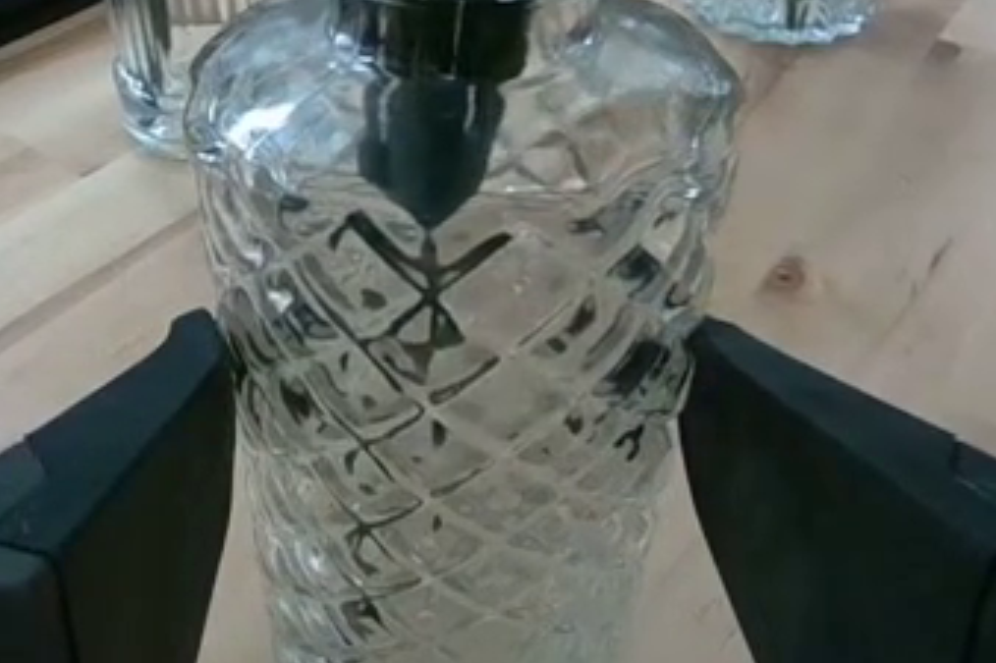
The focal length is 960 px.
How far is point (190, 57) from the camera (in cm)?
27.9
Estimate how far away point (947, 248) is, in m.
0.243
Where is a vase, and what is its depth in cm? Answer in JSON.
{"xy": [461, 110], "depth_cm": 8.4}
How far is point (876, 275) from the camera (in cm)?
23.6
